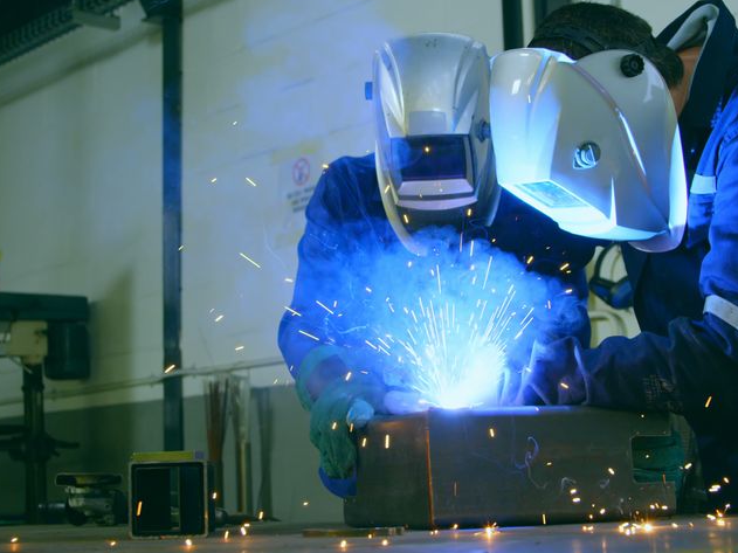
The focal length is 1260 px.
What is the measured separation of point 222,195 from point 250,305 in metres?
0.53

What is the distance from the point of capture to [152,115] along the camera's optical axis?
5.97 metres

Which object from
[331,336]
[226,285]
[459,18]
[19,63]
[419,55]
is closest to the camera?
[419,55]

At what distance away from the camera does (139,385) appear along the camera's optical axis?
5.94 metres

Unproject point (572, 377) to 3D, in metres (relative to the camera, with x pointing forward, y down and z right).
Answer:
(1.66, 0.13, 0.27)

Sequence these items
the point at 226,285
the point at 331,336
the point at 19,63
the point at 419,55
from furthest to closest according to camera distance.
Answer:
the point at 19,63
the point at 226,285
the point at 331,336
the point at 419,55

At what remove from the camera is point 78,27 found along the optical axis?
21.2 feet

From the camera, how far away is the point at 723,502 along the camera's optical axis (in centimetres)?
176

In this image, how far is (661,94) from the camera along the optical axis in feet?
5.43

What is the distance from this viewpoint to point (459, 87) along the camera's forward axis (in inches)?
62.5

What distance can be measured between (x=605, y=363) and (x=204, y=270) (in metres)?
4.03

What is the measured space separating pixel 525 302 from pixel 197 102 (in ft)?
12.3

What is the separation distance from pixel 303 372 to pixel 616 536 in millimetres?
792

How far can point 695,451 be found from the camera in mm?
1844

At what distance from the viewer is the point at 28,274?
22.7 ft

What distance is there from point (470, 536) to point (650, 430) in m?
0.40

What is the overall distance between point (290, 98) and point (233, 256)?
72 centimetres

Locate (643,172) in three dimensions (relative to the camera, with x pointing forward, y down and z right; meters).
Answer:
(1.63, -0.14, 0.36)

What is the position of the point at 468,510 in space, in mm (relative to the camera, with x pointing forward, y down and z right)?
(1570, 291, 124)

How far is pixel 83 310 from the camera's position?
6259 millimetres

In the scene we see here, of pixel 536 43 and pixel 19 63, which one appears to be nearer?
pixel 536 43

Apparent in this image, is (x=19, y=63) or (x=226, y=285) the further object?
(x=19, y=63)

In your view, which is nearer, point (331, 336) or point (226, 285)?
point (331, 336)
